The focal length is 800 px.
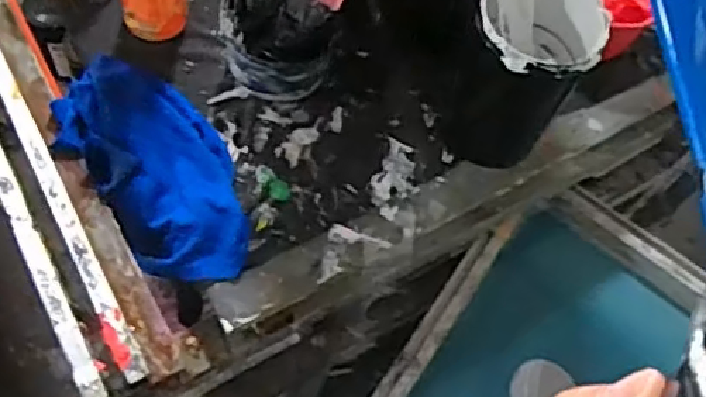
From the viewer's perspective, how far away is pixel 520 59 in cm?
62.5

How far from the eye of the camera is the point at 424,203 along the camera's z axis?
0.733 m

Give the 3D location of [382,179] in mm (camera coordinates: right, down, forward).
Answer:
(26, -19, 742)

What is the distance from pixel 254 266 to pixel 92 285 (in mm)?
137

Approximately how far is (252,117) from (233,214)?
12.0 centimetres

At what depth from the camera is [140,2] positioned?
0.727 meters

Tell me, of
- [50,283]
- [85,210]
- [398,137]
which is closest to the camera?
[50,283]

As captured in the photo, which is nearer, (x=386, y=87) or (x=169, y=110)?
(x=169, y=110)

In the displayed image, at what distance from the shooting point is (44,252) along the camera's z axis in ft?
2.146

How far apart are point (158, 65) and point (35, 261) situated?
0.764 feet

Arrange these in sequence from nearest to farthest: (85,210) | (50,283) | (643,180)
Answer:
(50,283) → (85,210) → (643,180)

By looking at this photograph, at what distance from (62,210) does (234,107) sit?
0.193 metres

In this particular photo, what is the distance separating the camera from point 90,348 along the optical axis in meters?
0.619

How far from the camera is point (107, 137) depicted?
70.6 centimetres

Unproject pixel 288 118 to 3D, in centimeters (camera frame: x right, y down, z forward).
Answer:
(-6.4, -7.8, 76.6)

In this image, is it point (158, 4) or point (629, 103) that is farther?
point (629, 103)

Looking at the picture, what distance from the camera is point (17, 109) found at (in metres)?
0.705

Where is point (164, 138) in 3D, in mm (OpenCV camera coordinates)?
(-174, -55, 719)

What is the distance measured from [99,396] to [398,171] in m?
0.328

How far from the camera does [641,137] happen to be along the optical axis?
2.890 feet

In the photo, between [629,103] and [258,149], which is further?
[629,103]

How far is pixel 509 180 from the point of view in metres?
0.760

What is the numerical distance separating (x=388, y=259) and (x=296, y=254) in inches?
3.30
